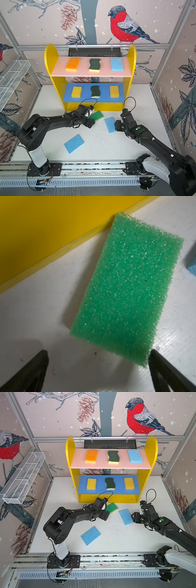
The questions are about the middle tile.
At full length, the green sponge near 124,287 measures close to 11cm.
The span of the green sponge near 124,287 from edge to edge is 7cm.
From the look of it, the green sponge near 124,287 is 10cm from the camera.
